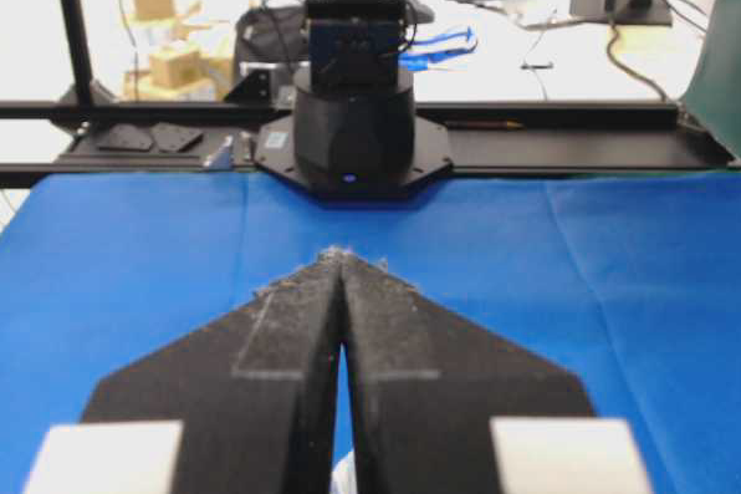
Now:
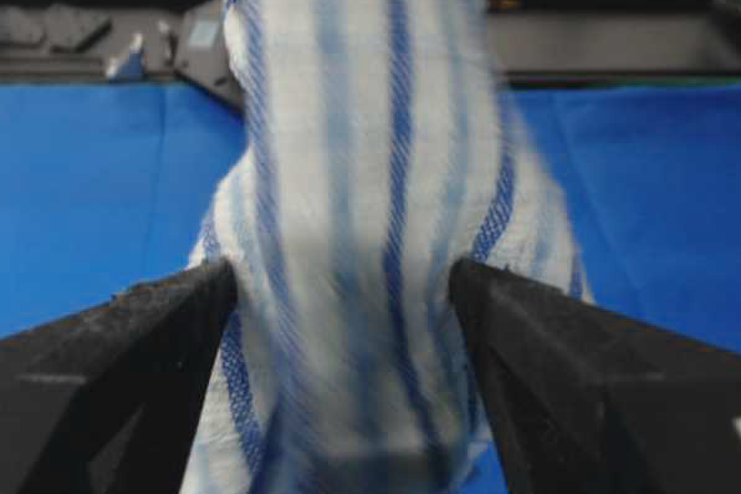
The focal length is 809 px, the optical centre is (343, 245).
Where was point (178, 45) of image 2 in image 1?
[256, 147]
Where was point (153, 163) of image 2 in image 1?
[239, 223]
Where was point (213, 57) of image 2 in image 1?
[283, 154]
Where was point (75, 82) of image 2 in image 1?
[178, 172]
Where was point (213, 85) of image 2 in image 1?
[284, 172]
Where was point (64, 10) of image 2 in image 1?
[167, 127]
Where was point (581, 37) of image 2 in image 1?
[571, 147]
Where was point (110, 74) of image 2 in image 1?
[206, 165]
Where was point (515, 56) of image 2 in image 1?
[518, 159]
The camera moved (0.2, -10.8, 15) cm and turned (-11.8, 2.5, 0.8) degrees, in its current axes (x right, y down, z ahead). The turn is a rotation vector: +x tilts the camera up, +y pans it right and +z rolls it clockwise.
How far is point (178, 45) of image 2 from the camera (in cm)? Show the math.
Same point in image 1: (256, 147)
Lens distortion: small
Without the rotation = (256, 147) rotated by (11.8, -2.5, -0.8) degrees = (212, -29)
Shift in y = -29 - 45 = -74 px
Pixels from centre = -29 - 245 = -274 px
Depth = (focal length * move down - pixels from centre * move ahead) / shift = (809 * (-10.8) - (-274) * 15) / (-74) = (-8737.2 - (-4110)) / (-74) = -4627.2 / (-74) = 62.5 cm
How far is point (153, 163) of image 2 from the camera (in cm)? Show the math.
Same point in image 1: (239, 223)
Lens distortion: small
Without the rotation = (239, 223) rotated by (11.8, -2.5, -0.8) degrees = (198, 54)
Shift in y = 54 - 163 = -109 px
Pixels from centre = 54 - 245 = -191 px
Depth = (focal length * move down - pixels from centre * move ahead) / shift = (809 * (-10.8) - (-191) * 15) / (-109) = (-8737.2 - (-2865)) / (-109) = -5872.2 / (-109) = 53.9 cm
